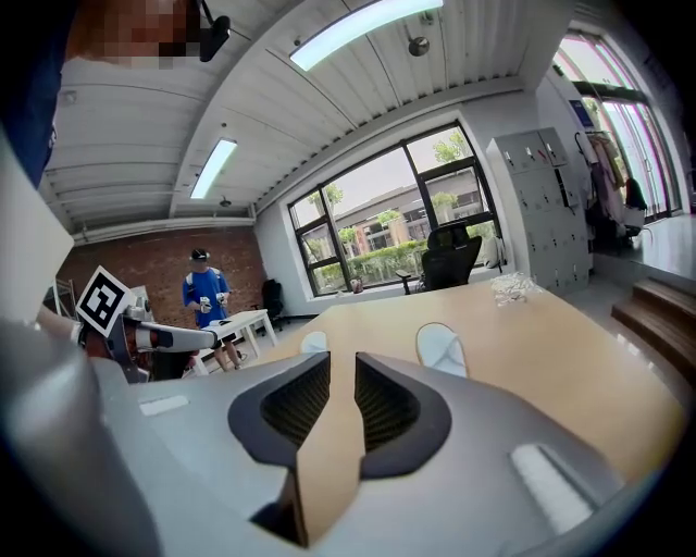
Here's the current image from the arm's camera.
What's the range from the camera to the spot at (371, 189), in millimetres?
2520 millimetres from the camera.
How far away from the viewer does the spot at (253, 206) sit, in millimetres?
Close to 3240 millimetres.
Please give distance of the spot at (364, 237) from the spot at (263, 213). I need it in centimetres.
roughly 235.7 centimetres
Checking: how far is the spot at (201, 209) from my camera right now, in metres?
2.461 metres, roughly.
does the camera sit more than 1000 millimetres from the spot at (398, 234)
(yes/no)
Yes.
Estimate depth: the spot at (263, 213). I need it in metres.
3.336 metres.
